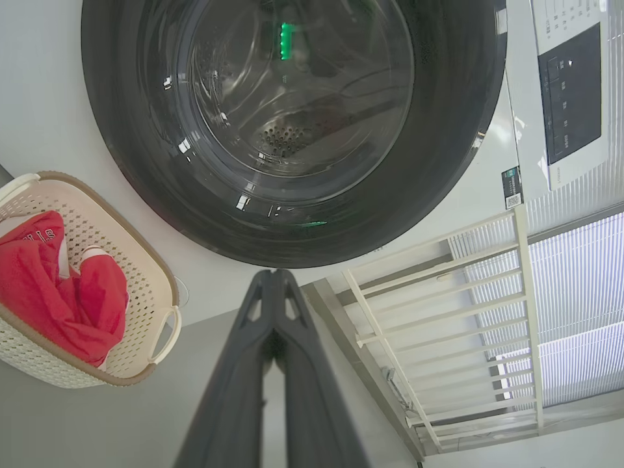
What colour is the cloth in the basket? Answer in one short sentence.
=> The cloth is mostly red.
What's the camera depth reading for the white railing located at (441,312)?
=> Maybe 185.6cm.
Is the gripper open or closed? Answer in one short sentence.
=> The gripper looks closed, with its fingertips together.
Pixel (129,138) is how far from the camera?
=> Roughly 37.3cm.
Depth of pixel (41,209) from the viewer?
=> That's 39.1cm.
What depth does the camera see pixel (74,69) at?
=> 35.3cm from the camera.
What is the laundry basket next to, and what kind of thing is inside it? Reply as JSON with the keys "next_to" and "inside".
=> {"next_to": "washing machine", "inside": "clothing"}
